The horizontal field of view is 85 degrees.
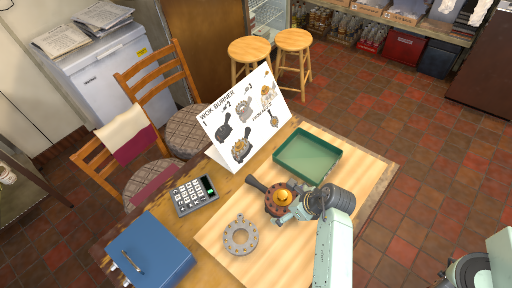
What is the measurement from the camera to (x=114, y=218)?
1.935 metres

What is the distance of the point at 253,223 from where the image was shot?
3.338 feet

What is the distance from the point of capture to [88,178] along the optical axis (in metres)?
2.161

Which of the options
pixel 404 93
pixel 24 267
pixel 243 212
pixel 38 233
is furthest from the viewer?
pixel 404 93

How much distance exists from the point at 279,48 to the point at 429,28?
1190 millimetres

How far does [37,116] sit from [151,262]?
6.116ft

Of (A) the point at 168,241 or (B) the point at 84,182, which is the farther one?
(B) the point at 84,182

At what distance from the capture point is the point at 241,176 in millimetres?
1183

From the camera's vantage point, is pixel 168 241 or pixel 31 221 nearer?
pixel 168 241

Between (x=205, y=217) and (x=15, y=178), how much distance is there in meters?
1.664

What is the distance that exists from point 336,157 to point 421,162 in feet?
3.928

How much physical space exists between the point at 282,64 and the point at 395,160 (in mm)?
1277

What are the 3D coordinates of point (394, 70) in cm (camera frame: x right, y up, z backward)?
(132.7, 70.4, -266.3)

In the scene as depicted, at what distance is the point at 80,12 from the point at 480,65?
2.787 meters

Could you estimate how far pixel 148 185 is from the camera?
1.510 metres

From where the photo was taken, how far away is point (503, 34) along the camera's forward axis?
71.08 inches

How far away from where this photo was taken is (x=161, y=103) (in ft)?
7.476

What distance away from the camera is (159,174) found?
60.97 inches

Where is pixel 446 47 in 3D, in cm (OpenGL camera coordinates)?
(159.4, 80.7, -232.5)

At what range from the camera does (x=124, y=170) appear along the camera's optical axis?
2181 millimetres

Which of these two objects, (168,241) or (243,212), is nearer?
(168,241)

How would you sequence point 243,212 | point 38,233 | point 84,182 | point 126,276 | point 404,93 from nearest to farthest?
point 126,276, point 243,212, point 38,233, point 84,182, point 404,93

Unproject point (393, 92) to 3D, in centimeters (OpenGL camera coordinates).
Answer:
(122.8, 46.0, -248.1)
